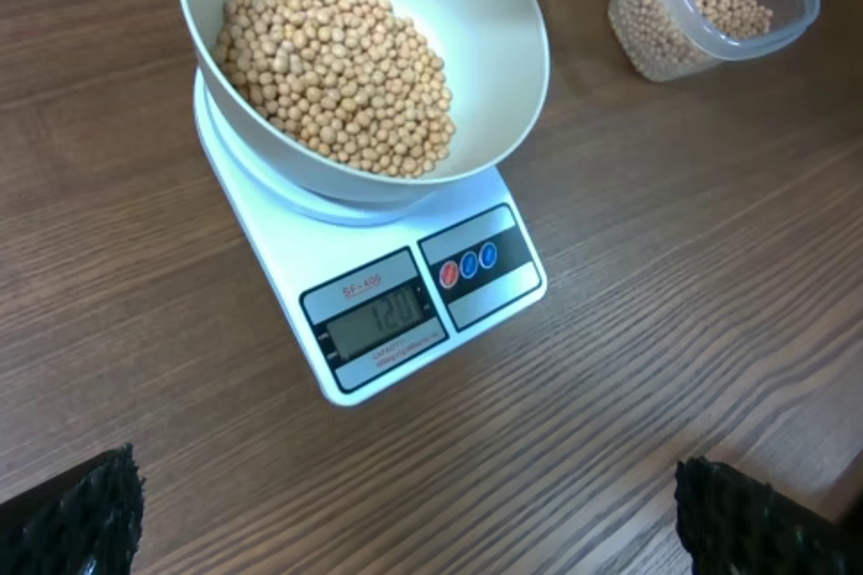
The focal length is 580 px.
### If the jaws kept going straight ahead, would they pass within 5 centimetres of the white bowl @ x=467, y=0?
[A] No [B] Yes
[A]

### How far must the jaws travel forward to reach the level of the white bowl @ x=467, y=0?
[A] 27.1 centimetres [B] 16.3 centimetres [C] 45.0 centimetres [D] 74.8 centimetres
[A]

### If the end effector travels 10 centimetres straight along where it's pointed, does it stop short of the scale @ x=399, y=277?
[A] Yes [B] No
[A]

### Say whether the scale @ x=399, y=277 is left of the gripper.
[A] No [B] Yes
[B]

